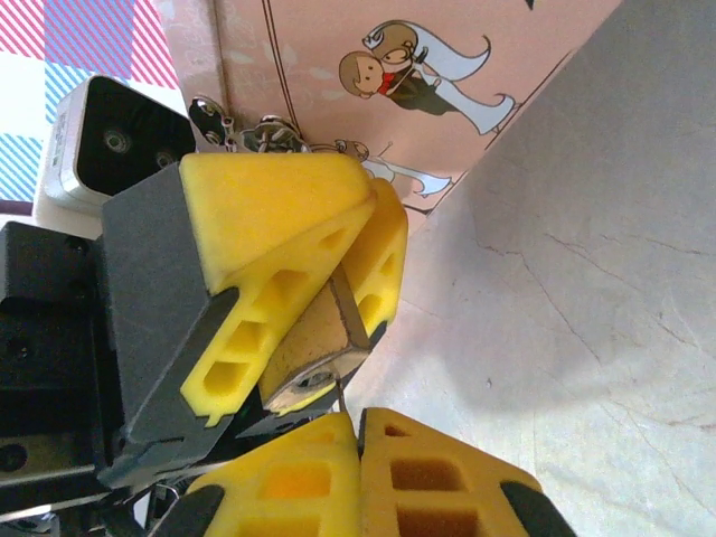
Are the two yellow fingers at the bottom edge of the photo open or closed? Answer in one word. Closed
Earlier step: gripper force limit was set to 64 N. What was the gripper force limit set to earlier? 64 N
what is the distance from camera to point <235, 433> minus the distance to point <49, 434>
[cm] 2.0cm
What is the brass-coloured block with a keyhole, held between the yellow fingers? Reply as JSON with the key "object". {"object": "padlock"}
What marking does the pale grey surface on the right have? It has thin, dark, crack-like veins running across it.
